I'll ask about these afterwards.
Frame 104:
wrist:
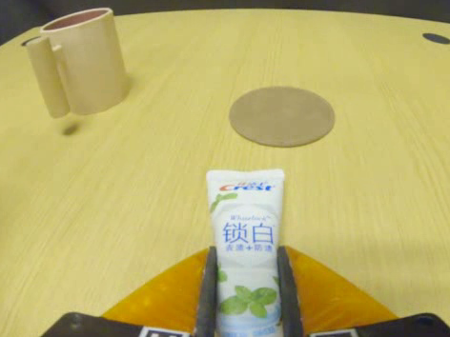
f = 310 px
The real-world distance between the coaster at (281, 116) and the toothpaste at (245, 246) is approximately 15.1 centimeters.
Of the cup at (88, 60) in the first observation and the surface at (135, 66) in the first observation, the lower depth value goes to the cup at (88, 60) in the first observation.
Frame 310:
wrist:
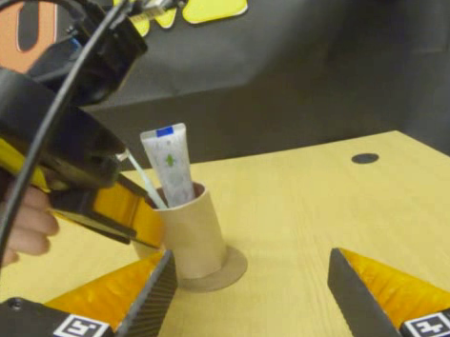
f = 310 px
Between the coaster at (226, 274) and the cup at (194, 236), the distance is 6.8 centimeters.
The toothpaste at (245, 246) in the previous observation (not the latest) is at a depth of 13.8 centimeters.
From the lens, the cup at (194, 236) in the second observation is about 27.9 centimeters away.
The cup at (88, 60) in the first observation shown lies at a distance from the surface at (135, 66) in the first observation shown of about 12.9 centimeters.
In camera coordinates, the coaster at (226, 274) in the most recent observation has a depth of 30.5 centimeters.
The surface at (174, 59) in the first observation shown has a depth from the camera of 35.8 centimeters.
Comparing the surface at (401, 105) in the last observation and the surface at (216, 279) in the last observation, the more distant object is the surface at (401, 105) in the last observation.
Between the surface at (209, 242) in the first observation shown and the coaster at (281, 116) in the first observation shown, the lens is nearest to the surface at (209, 242) in the first observation shown.
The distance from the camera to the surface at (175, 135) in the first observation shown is 24.4 centimeters.
